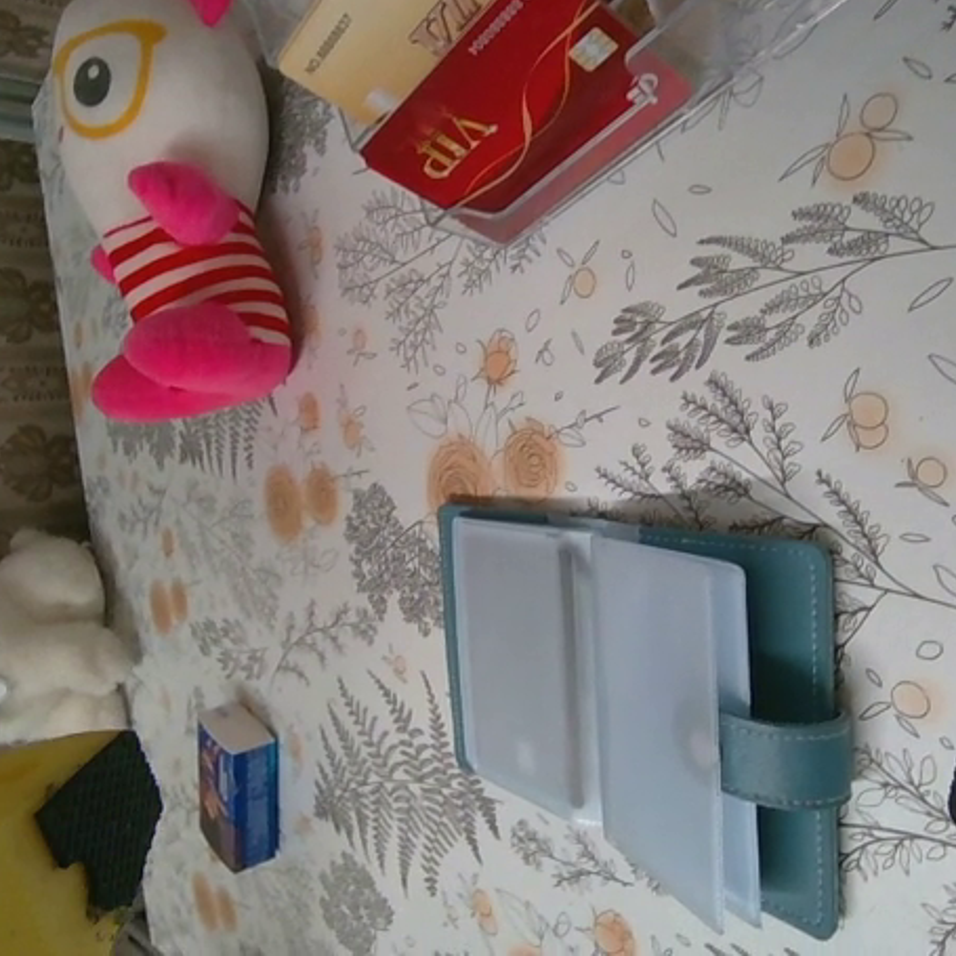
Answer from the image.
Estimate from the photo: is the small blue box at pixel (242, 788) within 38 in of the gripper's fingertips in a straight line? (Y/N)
Y
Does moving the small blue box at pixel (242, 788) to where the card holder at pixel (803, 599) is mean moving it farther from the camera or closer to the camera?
closer
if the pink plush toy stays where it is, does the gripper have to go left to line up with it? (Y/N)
Y
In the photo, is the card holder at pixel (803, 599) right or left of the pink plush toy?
right
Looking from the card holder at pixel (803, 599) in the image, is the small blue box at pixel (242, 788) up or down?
down
